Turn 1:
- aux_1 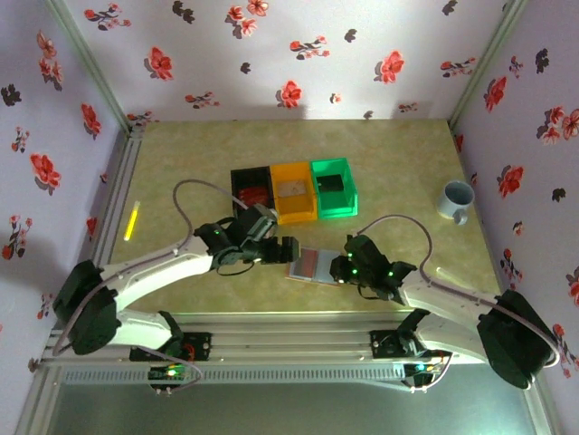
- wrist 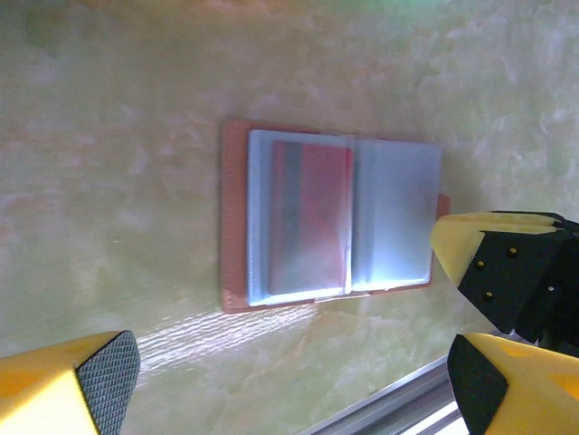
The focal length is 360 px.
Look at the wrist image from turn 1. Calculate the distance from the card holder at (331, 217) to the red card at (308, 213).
Going straight from the card holder at (331, 217) to the red card at (308, 213) covers 1.6 cm.
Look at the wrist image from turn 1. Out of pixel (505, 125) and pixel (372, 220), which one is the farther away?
For pixel (505, 125) versus pixel (372, 220), the deeper object is pixel (505, 125).
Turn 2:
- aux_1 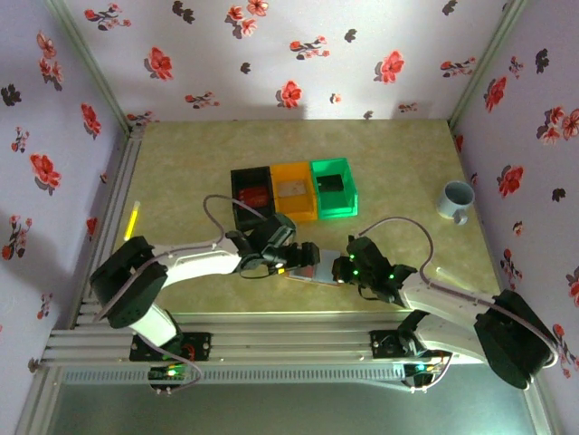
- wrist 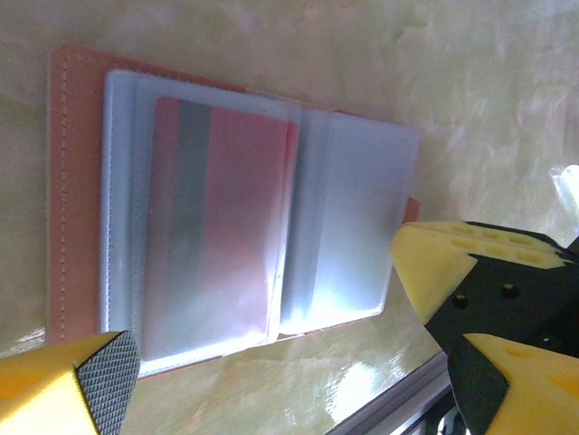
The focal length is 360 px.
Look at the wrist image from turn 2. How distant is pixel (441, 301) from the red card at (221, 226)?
A string stretched from the red card at (221, 226) to pixel (441, 301) would measure 9.3 cm.
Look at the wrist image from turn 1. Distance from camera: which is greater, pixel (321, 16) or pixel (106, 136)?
Of pixel (321, 16) and pixel (106, 136), the one sitting further away is pixel (321, 16).
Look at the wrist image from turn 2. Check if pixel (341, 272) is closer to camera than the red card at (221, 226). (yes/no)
No
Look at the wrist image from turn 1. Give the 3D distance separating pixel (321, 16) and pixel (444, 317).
The distance of pixel (321, 16) from pixel (444, 317) is about 23.4 cm.
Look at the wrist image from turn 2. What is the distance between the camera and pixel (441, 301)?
The camera is separated from pixel (441, 301) by 14.3 cm.
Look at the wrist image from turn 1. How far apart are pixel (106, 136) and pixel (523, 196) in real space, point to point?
The segment joining pixel (106, 136) and pixel (523, 196) has a length of 33.1 cm.
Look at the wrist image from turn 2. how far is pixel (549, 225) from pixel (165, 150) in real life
The real-world distance between pixel (165, 150) and pixel (549, 225) is approximately 39.5 cm.
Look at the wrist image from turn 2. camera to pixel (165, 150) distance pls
By my estimate, pixel (165, 150) is 10.8 cm from the camera.
